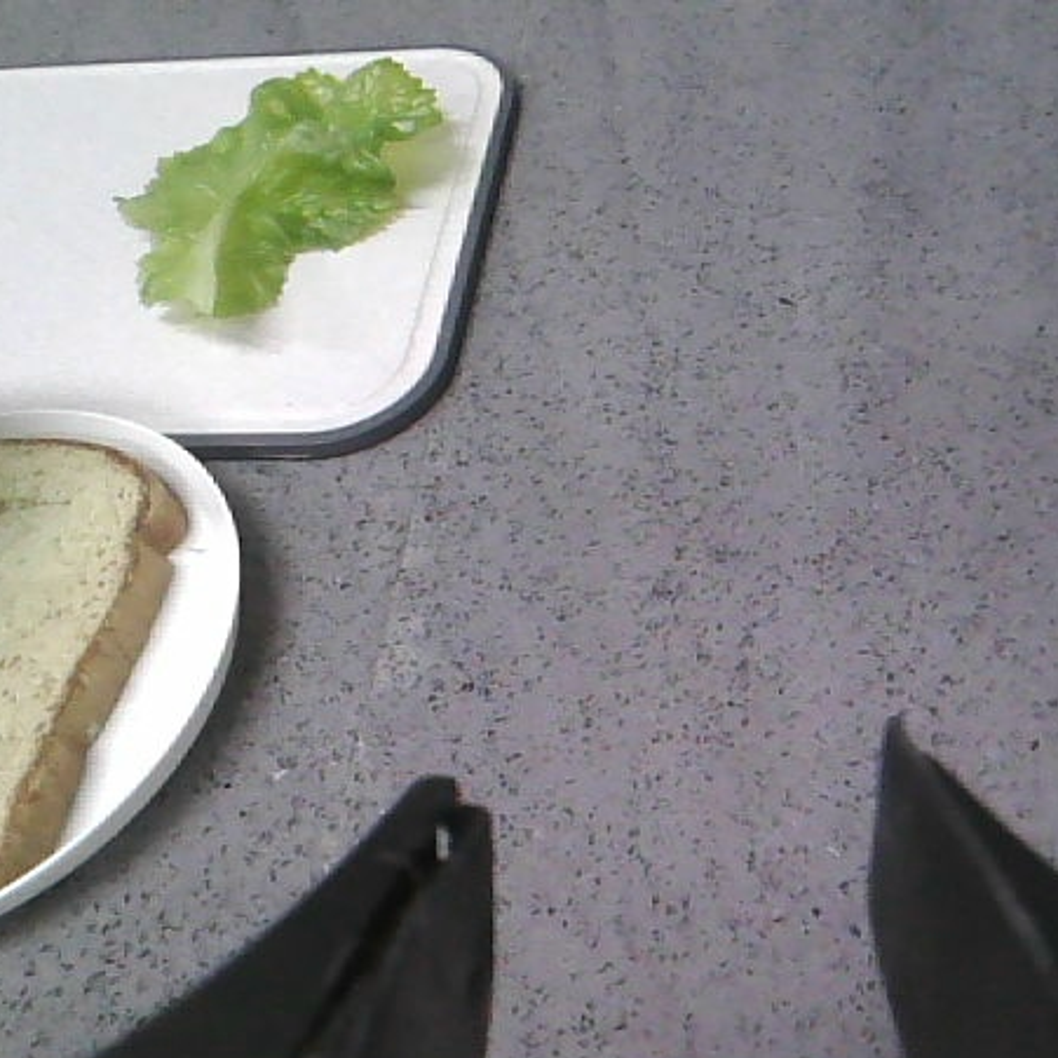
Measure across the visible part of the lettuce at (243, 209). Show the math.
Real size ≈ 14.0 cm
Edge pixels: (139, 283), (423, 83)
Size in pixels = √((423 − 139)² + (283 − 83)²) = 347 px
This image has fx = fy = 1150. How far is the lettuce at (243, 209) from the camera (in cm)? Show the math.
Distance = focal length × real size ÷ size in pixels = 1150 × 14.0 ÷ 347 = 46.4 cm
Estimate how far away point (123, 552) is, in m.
0.344
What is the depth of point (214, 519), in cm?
36.3
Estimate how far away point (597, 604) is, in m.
0.349
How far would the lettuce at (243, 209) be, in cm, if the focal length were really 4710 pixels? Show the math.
Distance = focal length × real size ÷ size in pixels = 4710 × 14.0 ÷ 347 = 190.0 cm
